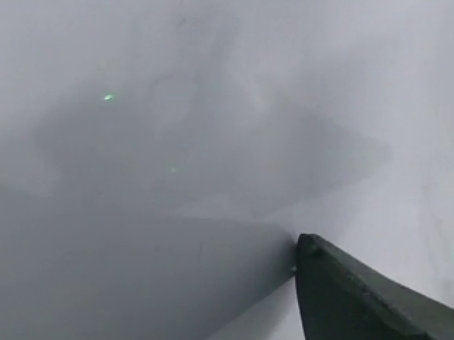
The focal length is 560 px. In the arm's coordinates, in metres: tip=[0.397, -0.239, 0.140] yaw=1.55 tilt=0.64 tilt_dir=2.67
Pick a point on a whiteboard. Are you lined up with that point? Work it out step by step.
Whiteboard: at (138, 16)
Where the gripper would land if it went straight down: (141, 242)
Offset right in the picture ≈ -0.008 m
Offset up in the picture ≈ 0.060 m
Picture right, in the arm's axes = (cos(yaw), sin(yaw)) = (cos(1.55), sin(1.55)) = (0.021, 1.000)
Picture up, in the arm's axes = (-sin(yaw), cos(yaw)) = (-1.000, 0.021)
Move = offset right × picture right + offset up × picture up = -0.008 × (0.021, 1.000) + 0.060 × (-1.000, 0.021) = (-0.060, -0.007) m
New position = tip + move = (0.397, -0.239) + (-0.060, -0.007) = (0.337, -0.246) m
Length of the move = √((-0.060)² + (-0.007)²) = 0.060 m
Lined up (within 0.02 m)? 0.060 ≥ 0.02, so no
